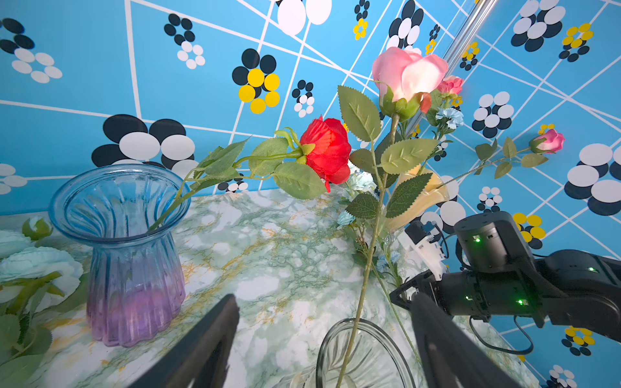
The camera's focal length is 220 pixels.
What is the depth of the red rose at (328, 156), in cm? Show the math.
Real size ~ 7.3 cm
Edge pixels: (317, 119), (337, 183)
Apparent size = sqrt((337 - 317)**2 + (183 - 119)**2) = 67 px
Distance from the camera = focal length * real size / apparent size = 220 * 7.3 / 67 = 24.0 cm
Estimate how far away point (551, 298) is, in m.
0.247
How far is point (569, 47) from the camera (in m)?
0.511
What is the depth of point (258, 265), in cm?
45.7
